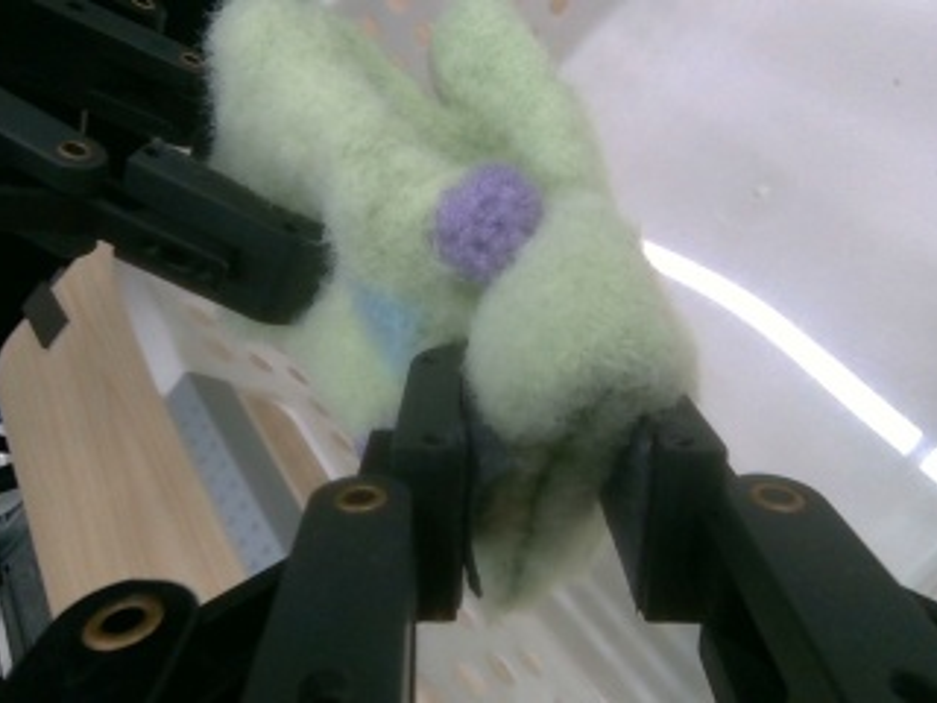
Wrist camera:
the small purple bobble measured width - 12 mm
lens-to-green fabric toy distance - 87 mm
